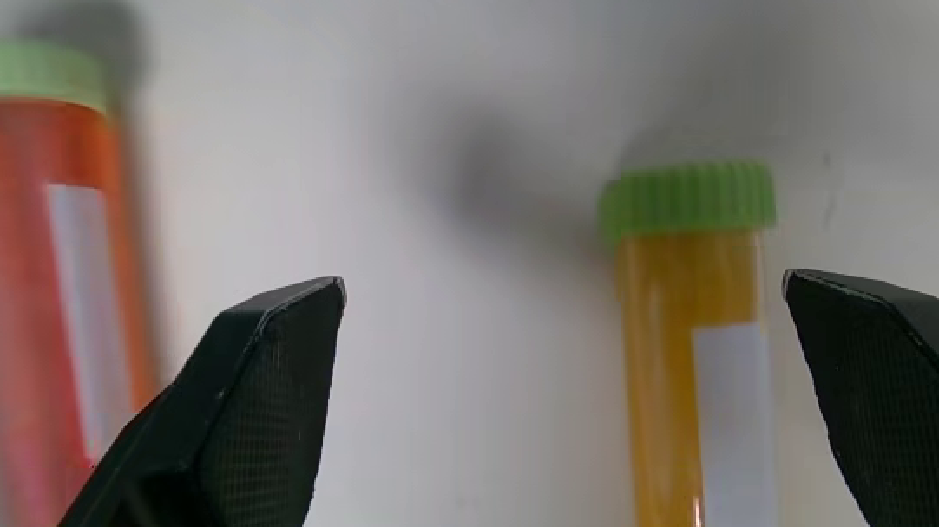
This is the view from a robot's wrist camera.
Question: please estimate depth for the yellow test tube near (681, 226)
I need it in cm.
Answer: ~13.2 centimeters

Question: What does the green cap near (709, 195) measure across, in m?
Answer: ~0.013 meters

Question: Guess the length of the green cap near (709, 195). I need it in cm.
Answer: ~3.4 centimeters

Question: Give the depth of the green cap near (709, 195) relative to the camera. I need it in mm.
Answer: ~130 millimeters

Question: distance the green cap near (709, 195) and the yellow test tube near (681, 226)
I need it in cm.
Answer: ~0.8 centimeters

